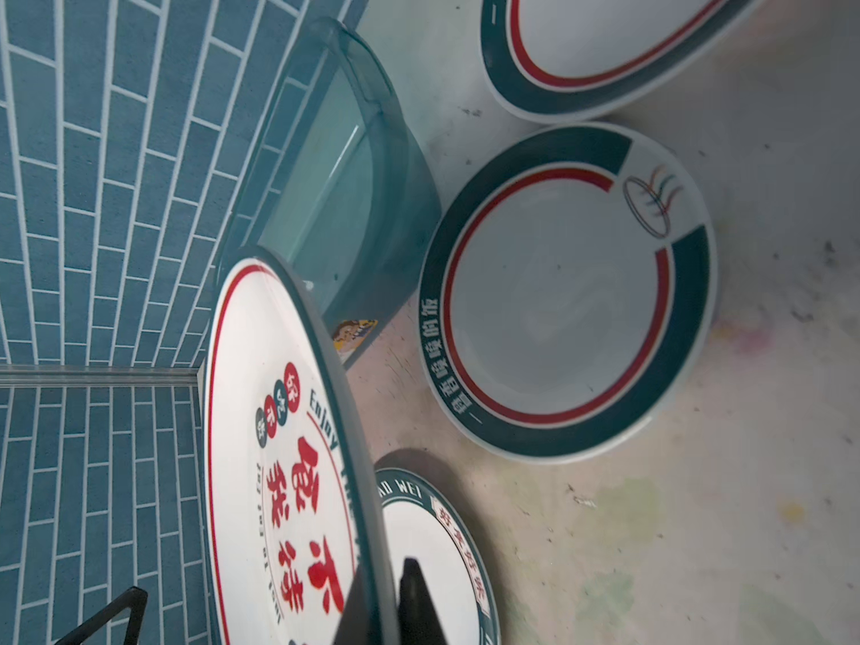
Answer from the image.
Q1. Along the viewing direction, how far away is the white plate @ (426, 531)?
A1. 311 mm

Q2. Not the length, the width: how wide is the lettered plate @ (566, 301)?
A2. 174 mm

